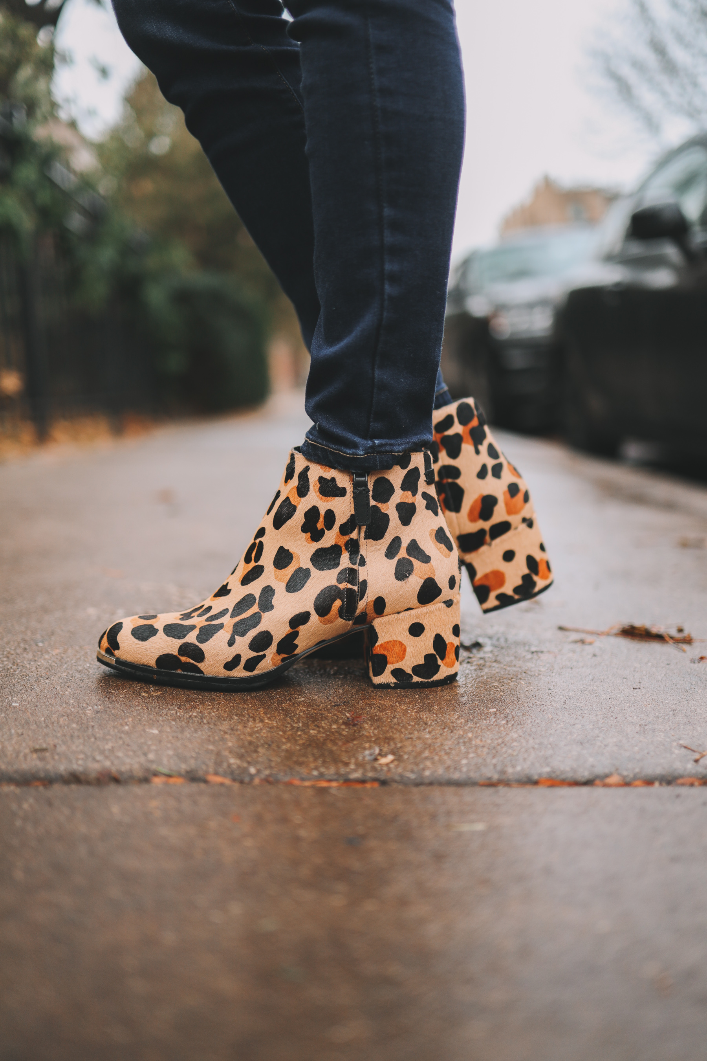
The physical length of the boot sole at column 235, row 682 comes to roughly twenty-five centimetres.
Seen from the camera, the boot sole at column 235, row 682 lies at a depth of one hundred centimetres.
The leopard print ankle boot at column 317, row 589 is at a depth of one hundred centimetres.
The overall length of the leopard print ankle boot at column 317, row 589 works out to twenty-six centimetres.
